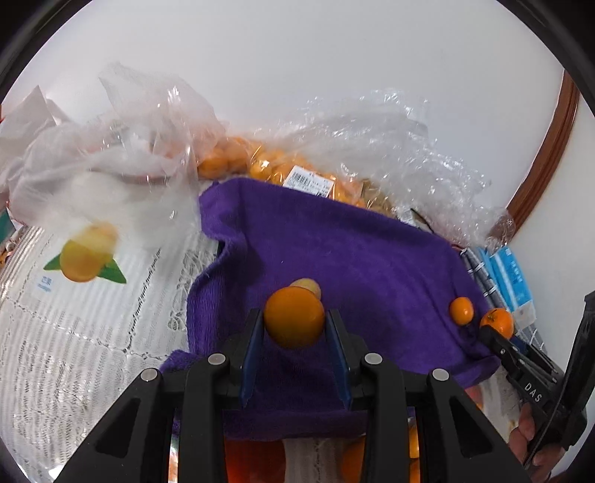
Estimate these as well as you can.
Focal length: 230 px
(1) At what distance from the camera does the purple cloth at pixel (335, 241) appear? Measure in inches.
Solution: 9.8 in
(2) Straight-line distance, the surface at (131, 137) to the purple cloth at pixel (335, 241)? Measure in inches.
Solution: 8.7 in
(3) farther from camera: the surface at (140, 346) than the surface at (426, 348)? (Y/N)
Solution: N
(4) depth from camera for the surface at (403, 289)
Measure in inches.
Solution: 9.2 in
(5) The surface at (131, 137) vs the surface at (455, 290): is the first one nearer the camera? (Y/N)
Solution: Y
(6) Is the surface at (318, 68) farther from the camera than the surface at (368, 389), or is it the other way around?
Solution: the surface at (318, 68)
